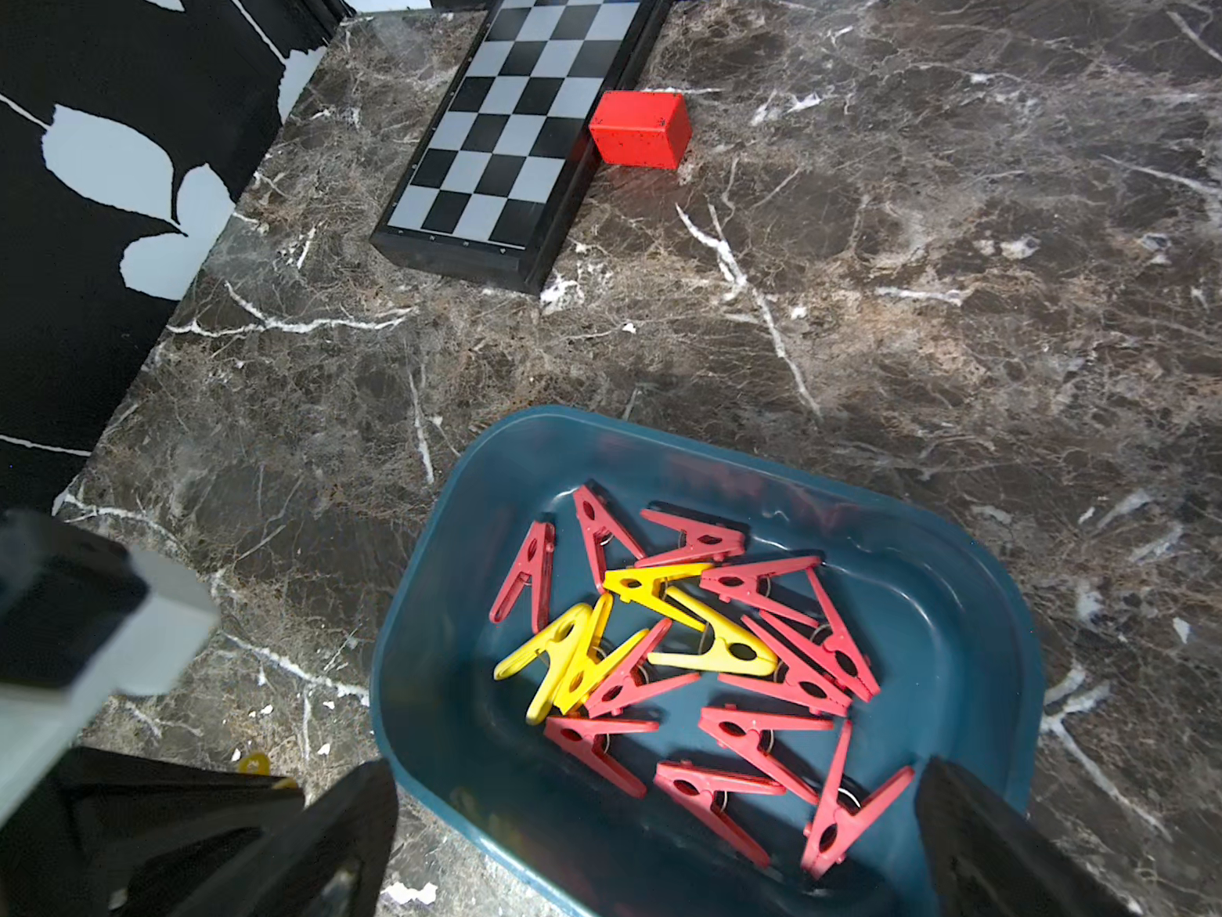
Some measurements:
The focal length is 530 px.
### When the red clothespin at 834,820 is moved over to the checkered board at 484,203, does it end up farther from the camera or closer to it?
Farther.

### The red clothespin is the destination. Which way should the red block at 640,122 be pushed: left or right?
Right.

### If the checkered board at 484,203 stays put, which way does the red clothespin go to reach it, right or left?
Left.

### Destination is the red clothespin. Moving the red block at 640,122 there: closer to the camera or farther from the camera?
Closer.

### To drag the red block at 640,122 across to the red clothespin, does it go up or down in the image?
Down.

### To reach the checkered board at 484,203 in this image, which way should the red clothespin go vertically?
Up.

